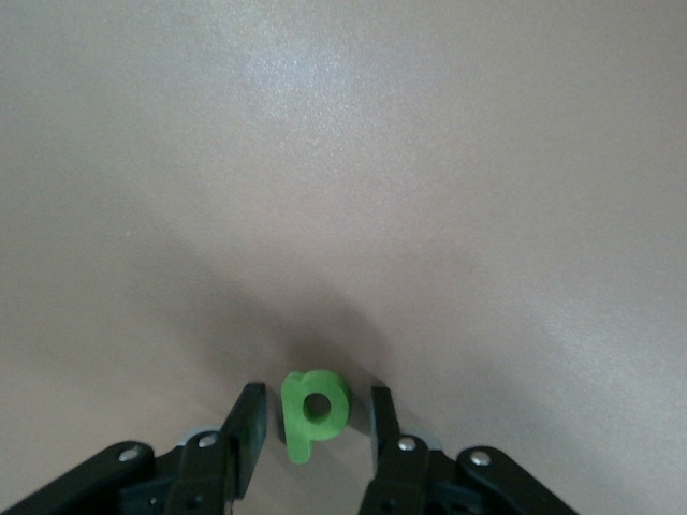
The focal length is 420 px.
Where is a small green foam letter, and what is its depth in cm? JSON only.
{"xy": [306, 423], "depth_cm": 14.9}
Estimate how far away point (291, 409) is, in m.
0.15
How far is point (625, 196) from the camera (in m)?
0.15
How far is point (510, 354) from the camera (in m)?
0.15
